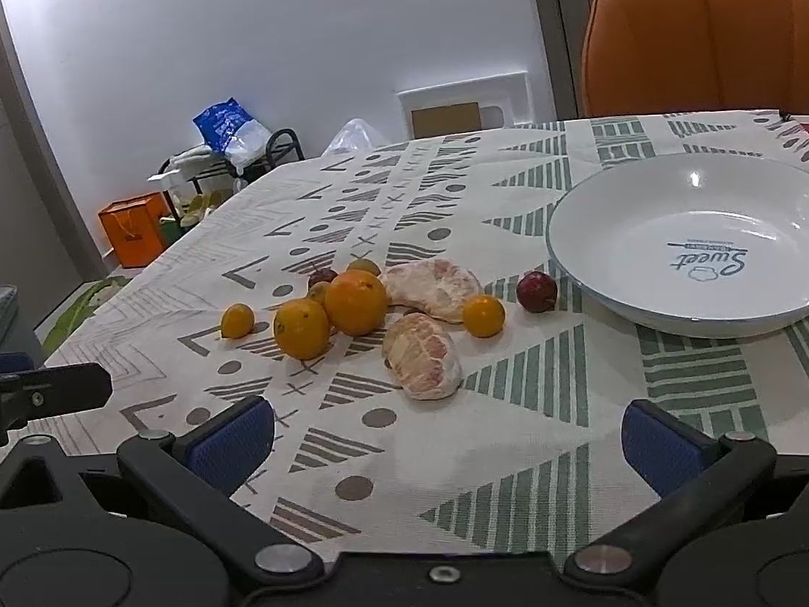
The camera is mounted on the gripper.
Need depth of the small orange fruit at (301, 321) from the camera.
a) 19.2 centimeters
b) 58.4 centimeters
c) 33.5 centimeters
c
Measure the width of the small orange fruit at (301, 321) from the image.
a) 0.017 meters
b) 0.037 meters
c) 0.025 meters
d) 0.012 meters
b
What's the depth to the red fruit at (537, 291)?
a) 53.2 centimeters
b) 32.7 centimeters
b
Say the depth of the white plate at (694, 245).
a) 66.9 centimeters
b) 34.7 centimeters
b
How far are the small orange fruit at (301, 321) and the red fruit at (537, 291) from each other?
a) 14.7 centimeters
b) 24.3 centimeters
a
